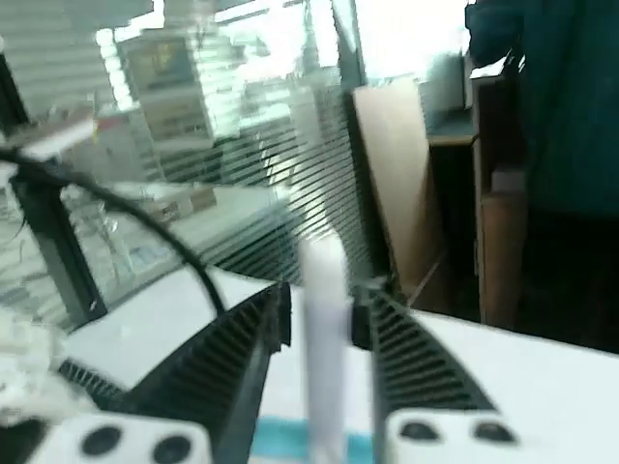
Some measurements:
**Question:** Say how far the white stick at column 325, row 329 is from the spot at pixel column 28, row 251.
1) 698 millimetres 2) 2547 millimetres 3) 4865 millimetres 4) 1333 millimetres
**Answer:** 1)

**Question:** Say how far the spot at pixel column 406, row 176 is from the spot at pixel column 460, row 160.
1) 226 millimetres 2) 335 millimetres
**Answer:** 2)

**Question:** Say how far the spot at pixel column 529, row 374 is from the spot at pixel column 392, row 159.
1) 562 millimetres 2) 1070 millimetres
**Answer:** 2)

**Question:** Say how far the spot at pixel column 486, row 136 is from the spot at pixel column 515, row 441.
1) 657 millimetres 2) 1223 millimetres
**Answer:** 2)

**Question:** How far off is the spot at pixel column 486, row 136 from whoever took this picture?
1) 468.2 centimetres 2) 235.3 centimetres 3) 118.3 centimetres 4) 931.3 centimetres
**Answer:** 3)

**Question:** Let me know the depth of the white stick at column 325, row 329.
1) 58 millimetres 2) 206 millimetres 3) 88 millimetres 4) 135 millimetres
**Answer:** 4)

